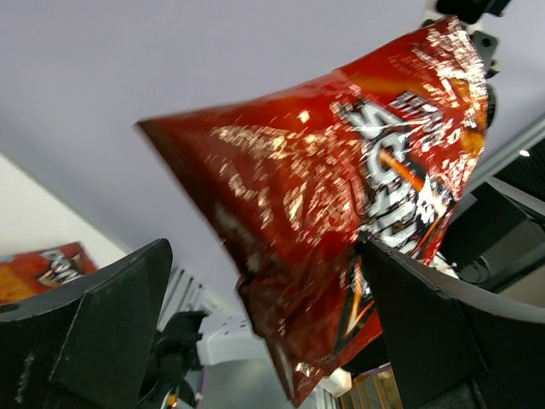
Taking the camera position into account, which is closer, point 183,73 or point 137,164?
point 183,73

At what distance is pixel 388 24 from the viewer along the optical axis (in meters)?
0.623

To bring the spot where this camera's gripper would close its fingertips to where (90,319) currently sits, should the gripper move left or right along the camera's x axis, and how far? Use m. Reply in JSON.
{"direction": "left", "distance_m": 0.045}

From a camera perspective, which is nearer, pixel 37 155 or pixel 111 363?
pixel 111 363

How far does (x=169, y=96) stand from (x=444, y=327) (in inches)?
27.48

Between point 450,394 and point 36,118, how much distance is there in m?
0.858

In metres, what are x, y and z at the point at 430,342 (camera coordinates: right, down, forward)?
(0.043, 0.037, 0.090)

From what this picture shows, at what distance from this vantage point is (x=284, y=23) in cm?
62.7

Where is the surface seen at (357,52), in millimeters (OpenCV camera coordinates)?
(163, -302, 643)

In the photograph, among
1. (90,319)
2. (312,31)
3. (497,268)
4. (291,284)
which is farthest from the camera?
(497,268)

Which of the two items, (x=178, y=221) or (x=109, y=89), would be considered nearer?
(x=109, y=89)

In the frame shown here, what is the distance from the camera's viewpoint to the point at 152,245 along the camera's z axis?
0.443ft

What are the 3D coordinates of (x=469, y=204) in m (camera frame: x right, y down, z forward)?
(0.490, -0.007, 0.823)

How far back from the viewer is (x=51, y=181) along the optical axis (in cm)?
74.1

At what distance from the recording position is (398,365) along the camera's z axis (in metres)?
0.114

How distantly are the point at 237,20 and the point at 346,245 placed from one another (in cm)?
62.4

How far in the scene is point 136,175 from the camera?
74.0cm

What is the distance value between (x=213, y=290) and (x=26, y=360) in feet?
2.678

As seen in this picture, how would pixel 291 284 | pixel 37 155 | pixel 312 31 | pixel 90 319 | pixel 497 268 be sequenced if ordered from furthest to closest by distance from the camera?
pixel 497 268 → pixel 37 155 → pixel 312 31 → pixel 291 284 → pixel 90 319

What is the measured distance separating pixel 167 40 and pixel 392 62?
0.592m

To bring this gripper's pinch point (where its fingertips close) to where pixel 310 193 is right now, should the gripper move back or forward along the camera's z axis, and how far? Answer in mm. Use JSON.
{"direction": "back", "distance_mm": 27}

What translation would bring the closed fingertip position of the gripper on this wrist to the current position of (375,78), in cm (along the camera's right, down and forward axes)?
(5.1, -8.2, 1.2)

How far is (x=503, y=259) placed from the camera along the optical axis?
3.512m

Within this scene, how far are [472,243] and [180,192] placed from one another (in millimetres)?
711

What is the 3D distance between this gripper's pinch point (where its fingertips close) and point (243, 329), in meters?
0.385

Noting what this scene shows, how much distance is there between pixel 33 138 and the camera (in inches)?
28.04

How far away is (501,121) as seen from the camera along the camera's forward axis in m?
0.668
